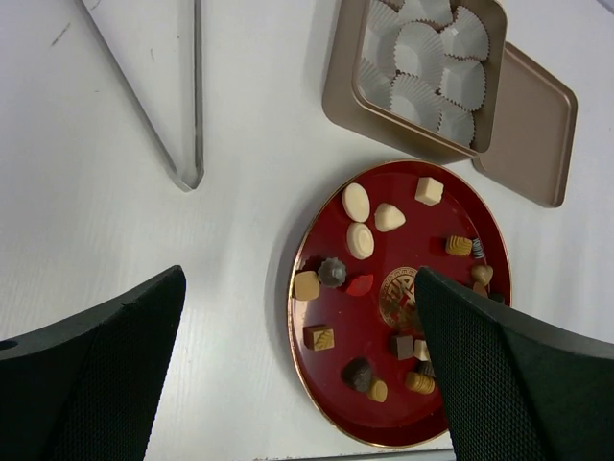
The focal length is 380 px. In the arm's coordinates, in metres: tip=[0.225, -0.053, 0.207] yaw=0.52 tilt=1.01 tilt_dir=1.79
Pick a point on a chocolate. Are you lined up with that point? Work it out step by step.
Chocolate: at (357, 375)
Going straight down, the gripper lands at: (204, 267)
Error right in the picture: about 0.147 m
Error up in the picture: about -0.106 m
Picture right, in the arm's axes = (cos(yaw), sin(yaw)) = (cos(0.52), sin(0.52)) = (0.868, 0.497)
Picture up, in the arm's axes = (-sin(yaw), cos(yaw)) = (-0.497, 0.868)
Move = error right * picture right + error up * picture up = 0.147 * (0.868, 0.497) + (-0.106) * (-0.497, 0.868) = (0.180, -0.019) m
Target = tip + move = (0.225, -0.053) + (0.180, -0.019) = (0.405, -0.072) m
Distance to move = sqrt(0.180^2 + (-0.019)^2) = 0.181 m
Lined up (within 0.02 m)? 0.181 >= 0.02, so no
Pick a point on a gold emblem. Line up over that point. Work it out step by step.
Gold emblem: at (397, 292)
Going straight down, the gripper lands at: (204, 267)
Error right in the picture: about 0.207 m
Error up in the picture: about -0.029 m
Picture right, in the arm's axes = (cos(yaw), sin(yaw)) = (cos(0.52), sin(0.52)) = (0.868, 0.497)
Picture up, in the arm's axes = (-sin(yaw), cos(yaw)) = (-0.497, 0.868)
Move = error right * picture right + error up * picture up = 0.207 * (0.868, 0.497) + (-0.029) * (-0.497, 0.868) = (0.194, 0.078) m
Target = tip + move = (0.225, -0.053) + (0.194, 0.078) = (0.419, 0.025) m
Distance to move = sqrt(0.194^2 + 0.078^2) = 0.209 m
Already lined up (within 0.02 m)? 0.209 >= 0.02, so no
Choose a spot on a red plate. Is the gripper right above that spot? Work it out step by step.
Red plate: at (410, 418)
Going straight down, the gripper lands at: (204, 267)
Error right in the picture: about 0.226 m
Error up in the picture: about -0.169 m
Picture right, in the arm's axes = (cos(yaw), sin(yaw)) = (cos(0.52), sin(0.52)) = (0.868, 0.497)
Picture up, in the arm's axes = (-sin(yaw), cos(yaw)) = (-0.497, 0.868)
Move = error right * picture right + error up * picture up = 0.226 * (0.868, 0.497) + (-0.169) * (-0.497, 0.868) = (0.280, -0.034) m
Target = tip + move = (0.225, -0.053) + (0.280, -0.034) = (0.505, -0.087) m
Distance to move = sqrt(0.280^2 + (-0.034)^2) = 0.282 m
Lined up (within 0.02 m)? 0.282 >= 0.02, so no
